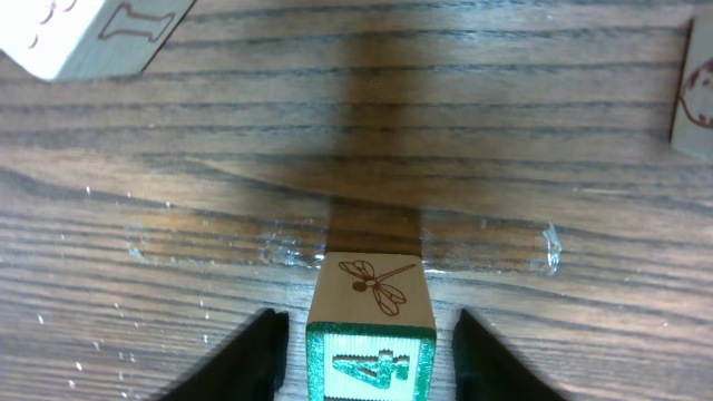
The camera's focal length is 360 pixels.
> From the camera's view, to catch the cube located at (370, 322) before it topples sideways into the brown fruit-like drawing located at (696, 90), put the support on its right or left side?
right
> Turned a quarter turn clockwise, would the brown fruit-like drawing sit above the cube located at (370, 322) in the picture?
no
